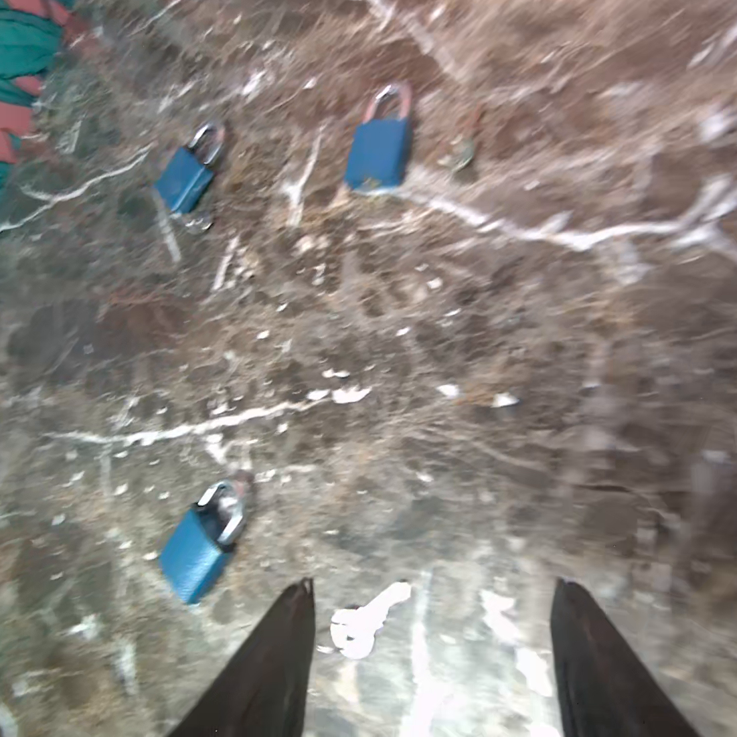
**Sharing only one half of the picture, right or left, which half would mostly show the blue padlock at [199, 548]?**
Left

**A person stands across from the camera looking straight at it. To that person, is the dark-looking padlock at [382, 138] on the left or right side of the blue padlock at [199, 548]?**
Left

